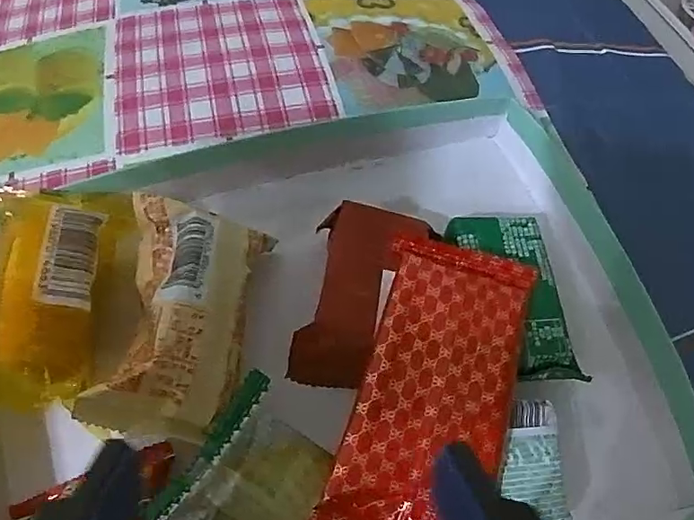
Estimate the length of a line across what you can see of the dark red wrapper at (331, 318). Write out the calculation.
Actual size ≈ 8.6 cm
Edge pixels: (291, 380), (400, 213)
Size in pixels = √((400 − 291)² + (380 − 213)²) = 199 px
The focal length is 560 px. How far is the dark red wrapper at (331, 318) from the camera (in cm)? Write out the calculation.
Depth = focal length × actual size ÷ size in pixels = 560 × 8.6 ÷ 199 = 24.2 cm
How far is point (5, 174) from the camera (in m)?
0.278
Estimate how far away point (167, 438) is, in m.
0.205
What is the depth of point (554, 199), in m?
0.261
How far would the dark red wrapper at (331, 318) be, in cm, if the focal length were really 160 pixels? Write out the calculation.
Depth = focal length × actual size ÷ size in pixels = 160 × 8.6 ÷ 199 = 6.9 cm
